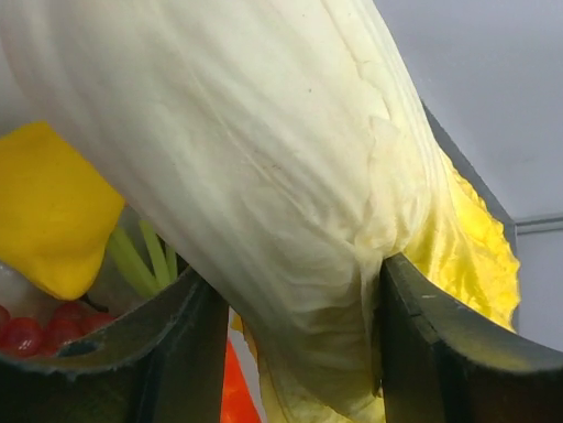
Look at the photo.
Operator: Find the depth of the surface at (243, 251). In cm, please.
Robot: Maybe 10.0 cm.
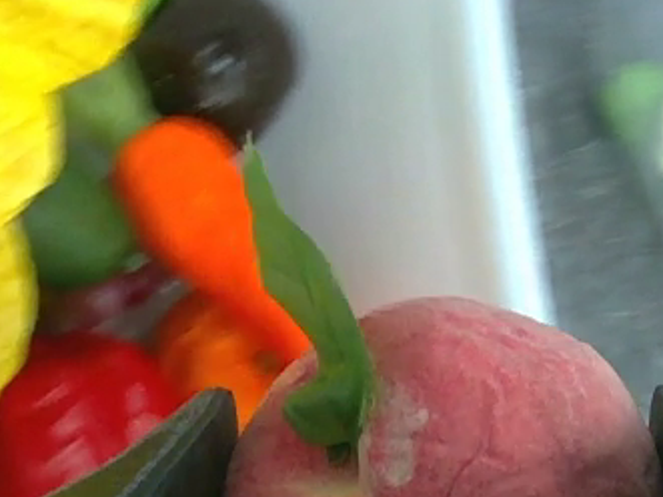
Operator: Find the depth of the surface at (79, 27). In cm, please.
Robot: Maybe 23.1 cm.
